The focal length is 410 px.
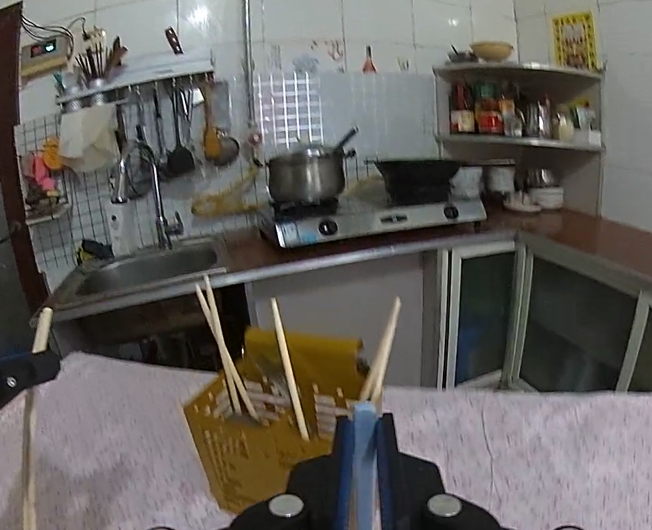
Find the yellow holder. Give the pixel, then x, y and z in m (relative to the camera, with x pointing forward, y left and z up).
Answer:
(258, 439), at (0.288, 0.052, -0.130)

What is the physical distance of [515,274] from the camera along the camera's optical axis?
1.340 m

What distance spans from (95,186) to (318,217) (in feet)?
2.925

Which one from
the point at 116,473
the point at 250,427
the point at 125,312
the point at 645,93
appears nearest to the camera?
the point at 250,427

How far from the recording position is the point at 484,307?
1.364 m

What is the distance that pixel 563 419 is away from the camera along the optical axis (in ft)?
1.355

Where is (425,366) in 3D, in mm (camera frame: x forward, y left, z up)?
(1408, -353, -358)

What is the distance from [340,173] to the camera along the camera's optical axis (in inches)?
49.85

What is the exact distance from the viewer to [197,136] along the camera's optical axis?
4.623 feet

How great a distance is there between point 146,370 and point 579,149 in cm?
182.3

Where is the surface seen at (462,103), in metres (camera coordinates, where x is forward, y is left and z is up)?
(1.648, -0.577, 0.726)

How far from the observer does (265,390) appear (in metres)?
0.370

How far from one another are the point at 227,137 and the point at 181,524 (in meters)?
1.348

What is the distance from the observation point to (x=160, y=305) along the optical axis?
1.070 m

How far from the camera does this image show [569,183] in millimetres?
1636

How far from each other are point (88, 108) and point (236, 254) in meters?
0.756

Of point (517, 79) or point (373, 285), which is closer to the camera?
point (373, 285)

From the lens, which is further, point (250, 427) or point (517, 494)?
point (517, 494)
